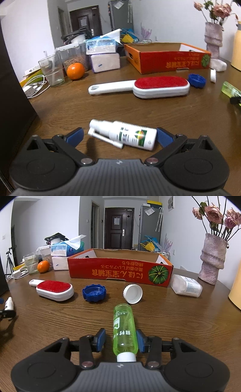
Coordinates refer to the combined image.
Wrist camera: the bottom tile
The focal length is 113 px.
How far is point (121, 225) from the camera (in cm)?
364.0
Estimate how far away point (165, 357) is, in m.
0.130
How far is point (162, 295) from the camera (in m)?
0.279
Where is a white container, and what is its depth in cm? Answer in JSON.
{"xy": [185, 287], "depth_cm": 26.1}
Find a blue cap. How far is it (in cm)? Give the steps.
Position in the image: (94, 293)
Endpoints: (82, 293), (106, 293)
Size in pixels = 106 - 82 = 24 px
True size ≈ 5.1 cm
Depth = focal length * true size / size in pixels = 113 * 5.1 / 24 = 24.0 cm
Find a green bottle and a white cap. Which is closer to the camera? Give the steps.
Green bottle: at (124, 328), depth ≈ 12.7 cm
White cap: at (133, 294), depth ≈ 23.2 cm
Compare the depths: 12.7 < 23.2
Closer: green bottle
